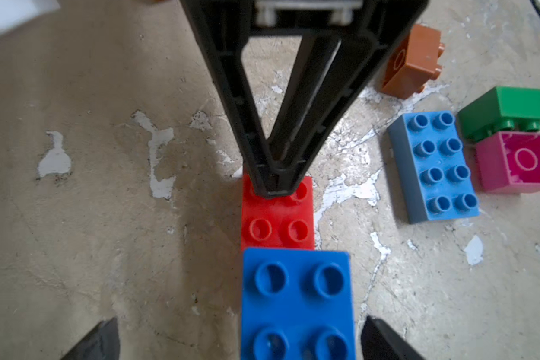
Prompt: After the wrist spins the camera 180 degrees about its viewing axis, where does the pink brick at (516, 163) appear, left or right?
A: left
B: right
Response: A: left

Prompt: In a mirrored, selfie-style preview of this shot, which way from the pink brick at (516, 163) is the blue brick at (297, 309): left or right?
A: left
B: right
Response: B: right

Prompt: If the green brick at (508, 107) were knocked directly away from the blue brick at (297, 309), would it slide toward the left or right edge of the picture?
A: left
B: right
Response: B: right

Prompt: If the blue brick at (297, 309) were moved to exactly where the pink brick at (516, 163) is, would it look smaller in the photo?
A: no
B: yes
Response: B: yes

Prompt: Suppose a haze effect is added that grows stronger toward the bottom of the picture; which of the blue brick at (297, 309) or the pink brick at (516, 163) looks hazier?
A: the blue brick
B: the pink brick
Response: A: the blue brick

Prompt: With scissors working up from the picture's bottom, which of the green brick at (508, 107) or the blue brick at (297, 309) do they reach first?
A: the blue brick
B: the green brick
Response: A: the blue brick

